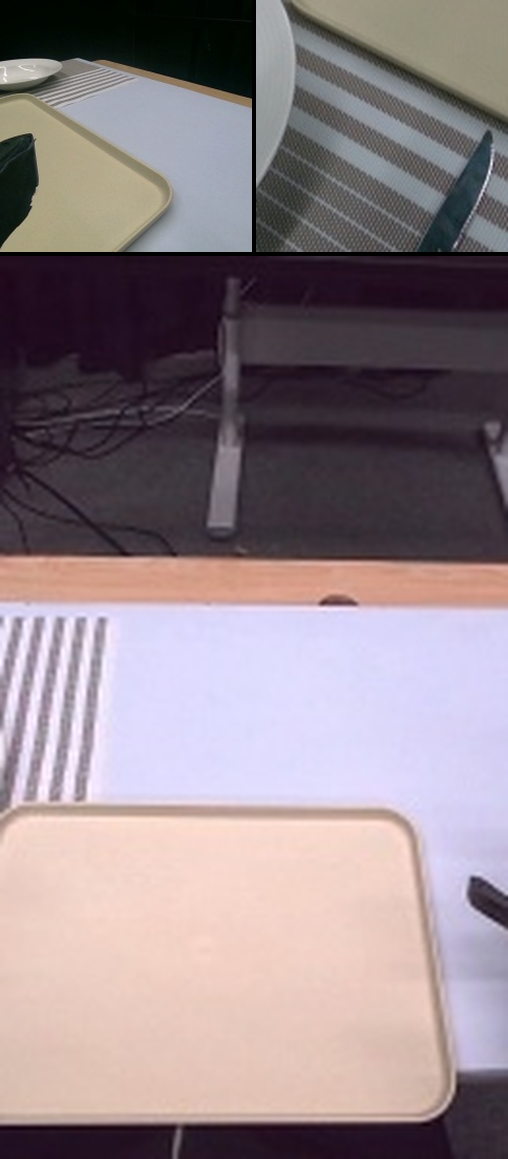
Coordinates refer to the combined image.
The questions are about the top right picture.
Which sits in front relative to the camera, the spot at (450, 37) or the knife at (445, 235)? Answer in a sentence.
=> The knife at (445, 235) is closest.
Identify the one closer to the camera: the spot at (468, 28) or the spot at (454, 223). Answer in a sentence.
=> The spot at (454, 223) is nearer the lens.
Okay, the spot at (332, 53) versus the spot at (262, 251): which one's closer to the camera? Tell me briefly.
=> Should be the spot at (262, 251).
